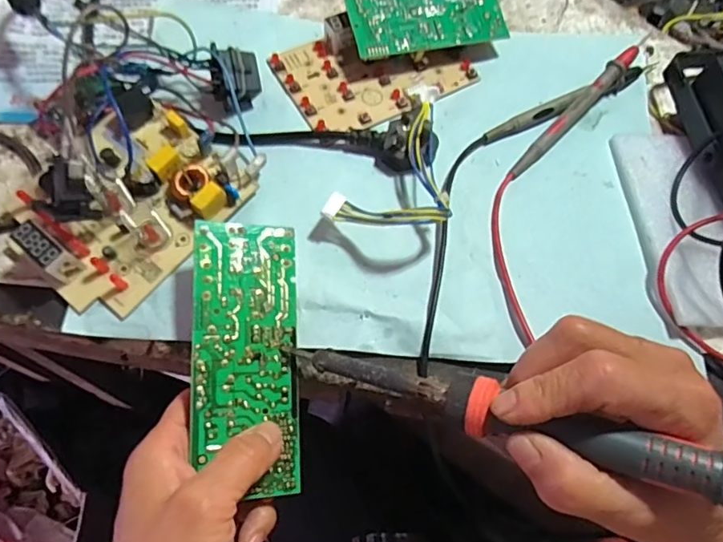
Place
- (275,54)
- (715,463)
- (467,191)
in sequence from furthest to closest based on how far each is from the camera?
(275,54)
(467,191)
(715,463)

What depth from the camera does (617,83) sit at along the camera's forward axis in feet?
1.197

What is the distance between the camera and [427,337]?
294 millimetres

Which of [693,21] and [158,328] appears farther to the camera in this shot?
[693,21]

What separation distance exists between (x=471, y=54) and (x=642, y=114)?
0.412 ft

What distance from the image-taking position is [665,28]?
0.400m

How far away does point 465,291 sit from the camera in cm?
30.8

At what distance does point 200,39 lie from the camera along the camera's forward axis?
0.372 m

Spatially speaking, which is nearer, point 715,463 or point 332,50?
point 715,463

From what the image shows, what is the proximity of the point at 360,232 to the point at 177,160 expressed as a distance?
0.117 meters

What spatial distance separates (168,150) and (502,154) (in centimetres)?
21.0

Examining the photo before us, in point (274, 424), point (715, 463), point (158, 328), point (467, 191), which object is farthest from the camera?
point (467, 191)

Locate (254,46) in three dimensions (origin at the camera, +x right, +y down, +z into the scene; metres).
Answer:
(-0.077, -0.162, 0.382)

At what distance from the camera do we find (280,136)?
35.2 cm

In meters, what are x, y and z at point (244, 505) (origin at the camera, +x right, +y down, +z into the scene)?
(-0.059, 0.118, 0.267)

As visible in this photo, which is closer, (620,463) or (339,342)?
(620,463)

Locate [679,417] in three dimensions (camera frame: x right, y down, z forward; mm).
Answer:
(121, 56, 203)

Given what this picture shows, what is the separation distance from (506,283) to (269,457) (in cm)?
16.2

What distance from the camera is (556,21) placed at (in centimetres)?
39.6

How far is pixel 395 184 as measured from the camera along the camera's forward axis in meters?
0.342

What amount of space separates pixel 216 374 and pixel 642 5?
0.410 metres

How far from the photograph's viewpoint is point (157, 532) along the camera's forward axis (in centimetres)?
21.2

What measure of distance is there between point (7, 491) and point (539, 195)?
976mm
